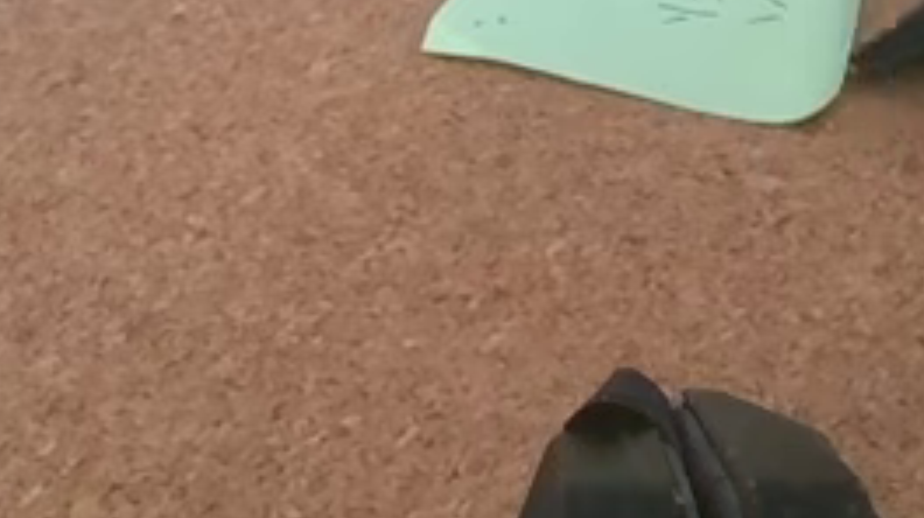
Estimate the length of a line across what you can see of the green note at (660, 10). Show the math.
Physical span ~ 7.1 cm
Edges: (430, 22), (860, 0)
Apparent span = sqrt((860 - 430)**2 + (22 - 0)**2) = 431 px
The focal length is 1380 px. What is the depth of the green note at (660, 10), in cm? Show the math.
Depth = focal length * physical span / apparent span = 1380 * 7.1 / 431 = 22.7 cm
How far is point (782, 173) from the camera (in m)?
0.199
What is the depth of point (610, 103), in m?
0.211
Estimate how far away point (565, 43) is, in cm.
22.1
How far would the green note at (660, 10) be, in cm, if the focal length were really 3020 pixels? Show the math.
Depth = focal length * physical span / apparent span = 3020 * 7.1 / 431 = 49.7 cm
